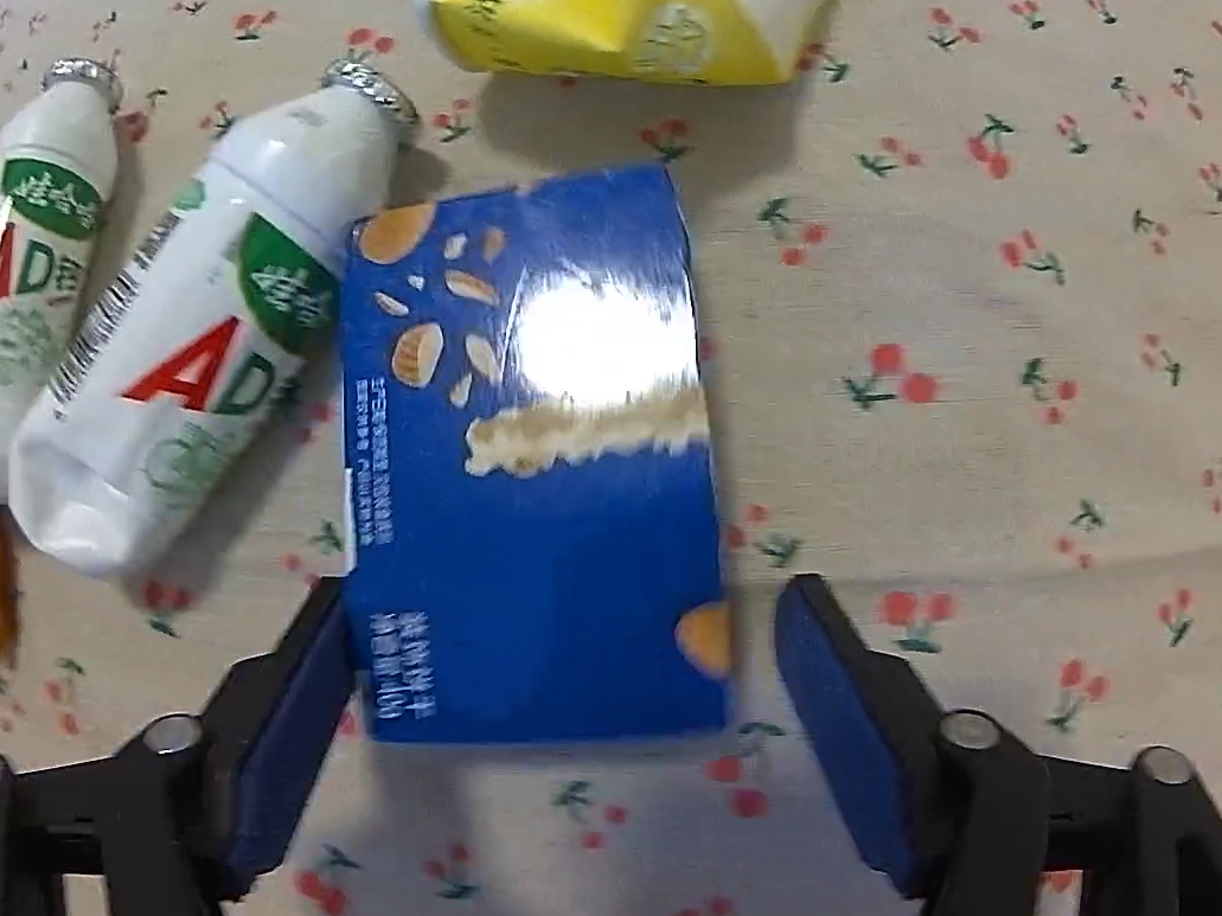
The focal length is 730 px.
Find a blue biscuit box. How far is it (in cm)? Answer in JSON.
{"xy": [531, 590], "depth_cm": 10.9}
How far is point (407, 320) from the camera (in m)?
0.12
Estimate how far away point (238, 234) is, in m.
0.12
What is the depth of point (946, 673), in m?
0.12
